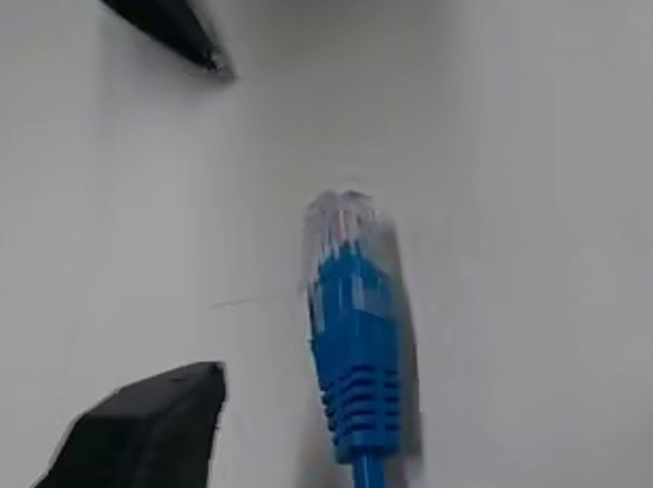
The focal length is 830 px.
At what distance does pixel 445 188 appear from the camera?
0.489 feet

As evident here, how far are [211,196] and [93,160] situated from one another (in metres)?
0.033

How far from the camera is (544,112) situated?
15.1cm

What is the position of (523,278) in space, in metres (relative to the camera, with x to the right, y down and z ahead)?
(0.032, 0.006, 0.134)

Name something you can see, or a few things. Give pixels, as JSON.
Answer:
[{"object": "blue cable", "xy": [354, 341]}]

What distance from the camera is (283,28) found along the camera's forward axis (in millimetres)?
183

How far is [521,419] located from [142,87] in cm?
11.4

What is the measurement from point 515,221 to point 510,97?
0.093 feet

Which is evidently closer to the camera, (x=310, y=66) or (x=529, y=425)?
(x=529, y=425)

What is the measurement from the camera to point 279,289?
148mm

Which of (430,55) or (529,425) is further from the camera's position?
(430,55)

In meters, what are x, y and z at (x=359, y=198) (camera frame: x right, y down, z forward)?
(0.006, -0.008, 0.144)

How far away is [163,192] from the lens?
0.560 ft

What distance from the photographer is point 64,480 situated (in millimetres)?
70

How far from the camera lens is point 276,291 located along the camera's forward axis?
148 millimetres

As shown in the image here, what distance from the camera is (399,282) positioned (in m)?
0.142

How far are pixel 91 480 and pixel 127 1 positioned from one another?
122mm
